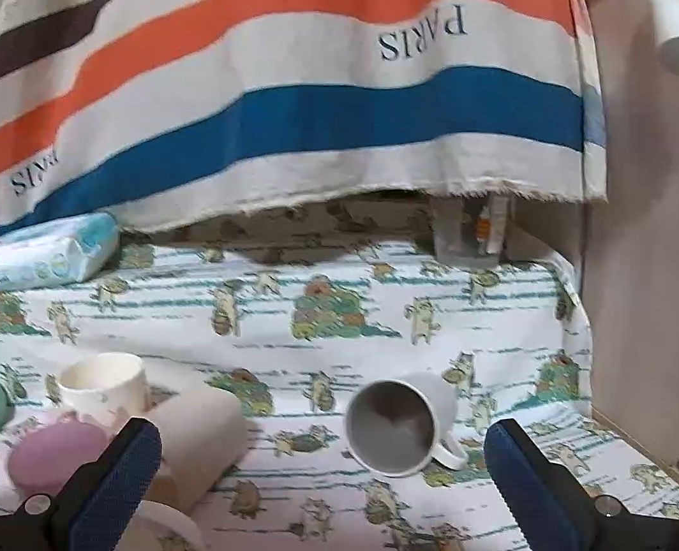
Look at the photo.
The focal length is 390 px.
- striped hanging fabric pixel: (228,37)
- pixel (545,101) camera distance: 12.3 inches
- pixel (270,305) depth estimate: 14.7 inches
